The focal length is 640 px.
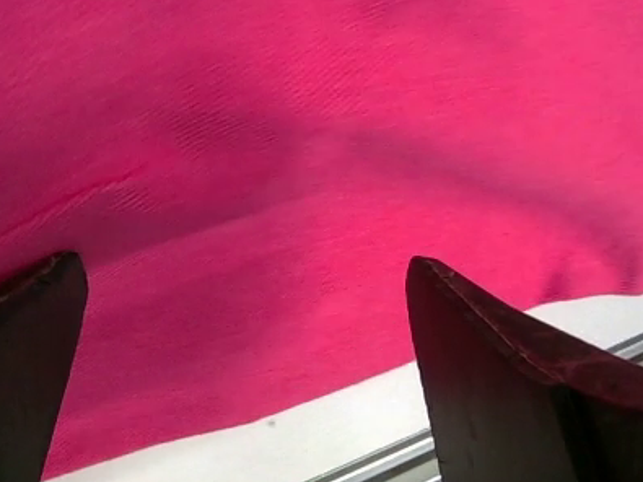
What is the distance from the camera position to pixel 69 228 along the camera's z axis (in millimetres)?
141

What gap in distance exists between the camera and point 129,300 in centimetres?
16.6

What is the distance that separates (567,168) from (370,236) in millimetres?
74

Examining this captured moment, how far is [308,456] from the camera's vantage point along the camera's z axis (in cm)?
26.9

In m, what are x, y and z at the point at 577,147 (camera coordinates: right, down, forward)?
(0.083, -0.031, 0.215)

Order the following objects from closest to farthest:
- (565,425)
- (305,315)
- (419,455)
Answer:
(565,425), (305,315), (419,455)

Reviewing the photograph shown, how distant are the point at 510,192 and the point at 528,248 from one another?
1.44 inches

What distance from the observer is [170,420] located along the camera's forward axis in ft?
0.657

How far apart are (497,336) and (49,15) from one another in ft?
0.317

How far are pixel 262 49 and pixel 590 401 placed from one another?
0.098 m

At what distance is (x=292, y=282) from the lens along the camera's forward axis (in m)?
0.190

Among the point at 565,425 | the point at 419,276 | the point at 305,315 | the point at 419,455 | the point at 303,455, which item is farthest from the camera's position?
the point at 419,455

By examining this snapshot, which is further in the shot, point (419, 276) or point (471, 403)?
point (419, 276)

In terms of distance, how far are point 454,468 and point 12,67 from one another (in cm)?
11.0

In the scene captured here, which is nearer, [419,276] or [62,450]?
[419,276]

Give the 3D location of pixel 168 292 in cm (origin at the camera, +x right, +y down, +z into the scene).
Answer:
(-4.1, 1.4, 17.1)

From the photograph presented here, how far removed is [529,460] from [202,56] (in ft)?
0.317

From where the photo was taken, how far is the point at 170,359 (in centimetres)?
18.3

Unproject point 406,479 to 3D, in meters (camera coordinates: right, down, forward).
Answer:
(0.040, 0.114, 0.317)

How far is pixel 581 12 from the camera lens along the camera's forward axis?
0.185m

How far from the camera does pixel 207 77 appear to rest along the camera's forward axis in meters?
0.135

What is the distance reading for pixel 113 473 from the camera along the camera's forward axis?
22.1cm
